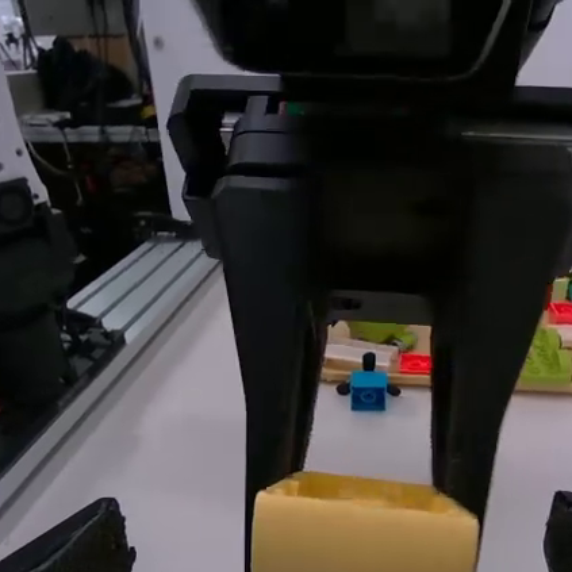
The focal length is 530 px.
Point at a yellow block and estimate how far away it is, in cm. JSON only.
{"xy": [383, 551], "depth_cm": 7.4}
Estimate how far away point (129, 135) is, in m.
1.557
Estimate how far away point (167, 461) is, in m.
0.427
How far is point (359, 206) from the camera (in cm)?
11.3
